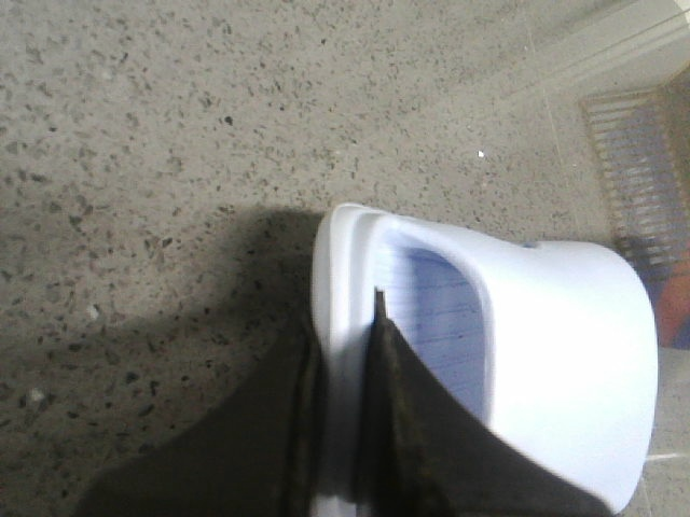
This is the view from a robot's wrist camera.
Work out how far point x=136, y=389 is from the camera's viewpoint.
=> Roughly 0.129 m.
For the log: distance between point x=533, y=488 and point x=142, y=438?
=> Roughly 0.097 m.
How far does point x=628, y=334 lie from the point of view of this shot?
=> Roughly 0.186 m.
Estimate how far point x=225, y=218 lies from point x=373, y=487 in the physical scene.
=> Roughly 0.092 m.
